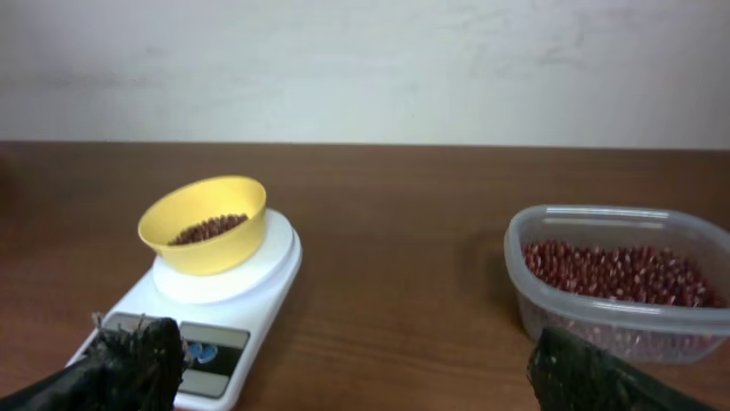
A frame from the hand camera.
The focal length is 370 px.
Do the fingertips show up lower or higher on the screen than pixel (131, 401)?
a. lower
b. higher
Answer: b.
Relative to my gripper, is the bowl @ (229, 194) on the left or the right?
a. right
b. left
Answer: b.
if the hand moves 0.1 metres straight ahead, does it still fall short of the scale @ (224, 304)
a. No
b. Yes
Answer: b.
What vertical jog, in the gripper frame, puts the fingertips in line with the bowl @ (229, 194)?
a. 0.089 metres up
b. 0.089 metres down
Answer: b.
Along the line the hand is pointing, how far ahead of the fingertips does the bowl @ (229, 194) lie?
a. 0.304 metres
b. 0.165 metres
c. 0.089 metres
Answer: a.
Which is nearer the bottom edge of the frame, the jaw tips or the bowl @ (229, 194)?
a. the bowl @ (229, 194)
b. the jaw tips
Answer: b.
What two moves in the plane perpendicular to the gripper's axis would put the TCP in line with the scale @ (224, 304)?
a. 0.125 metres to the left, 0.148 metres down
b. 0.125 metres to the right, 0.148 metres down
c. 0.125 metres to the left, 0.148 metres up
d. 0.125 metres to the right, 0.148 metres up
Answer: a.
